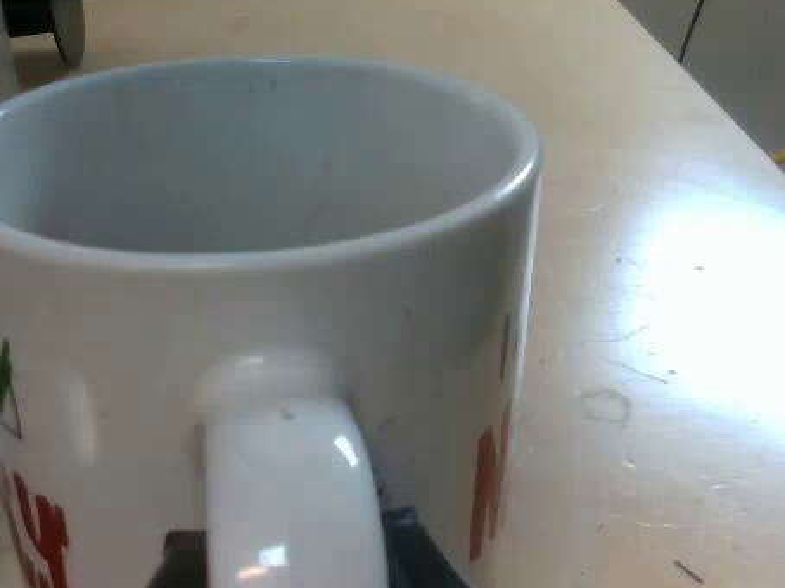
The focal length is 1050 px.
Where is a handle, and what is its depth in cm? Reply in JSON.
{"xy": [298, 575], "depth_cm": 9.0}
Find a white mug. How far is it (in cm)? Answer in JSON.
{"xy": [244, 274], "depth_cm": 12.2}
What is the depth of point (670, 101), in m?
0.426
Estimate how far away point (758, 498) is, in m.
0.250
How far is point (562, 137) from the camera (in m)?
0.400
